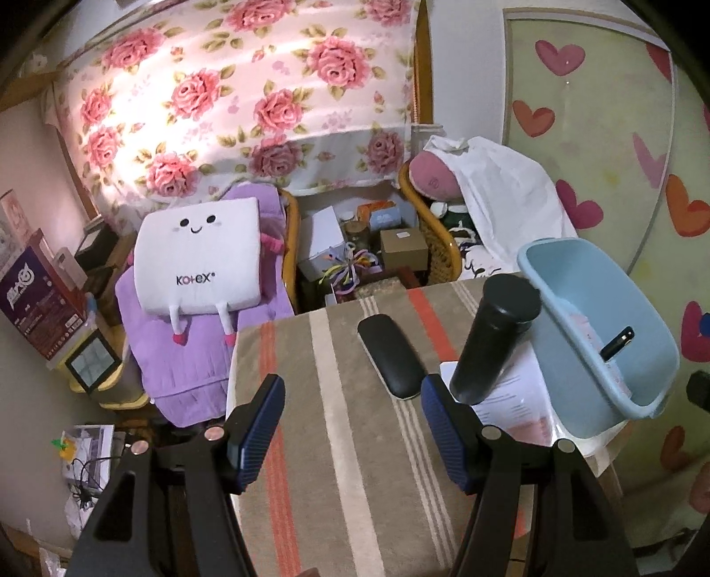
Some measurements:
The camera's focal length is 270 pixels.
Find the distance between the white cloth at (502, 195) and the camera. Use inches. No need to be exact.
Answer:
In this image, the depth of the white cloth at (502, 195) is roughly 27 in.
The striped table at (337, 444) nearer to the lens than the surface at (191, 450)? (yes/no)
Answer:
No.
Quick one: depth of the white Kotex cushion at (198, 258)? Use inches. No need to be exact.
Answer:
The range from the camera to the white Kotex cushion at (198, 258) is 23 in.
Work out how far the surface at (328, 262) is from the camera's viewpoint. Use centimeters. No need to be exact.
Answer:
The distance between the lens and the surface at (328, 262) is 76 cm.
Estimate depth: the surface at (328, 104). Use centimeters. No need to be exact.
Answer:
Looking through the camera, the surface at (328, 104) is about 74 cm away.
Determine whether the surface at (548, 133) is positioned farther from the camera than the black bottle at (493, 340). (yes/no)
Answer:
Yes.
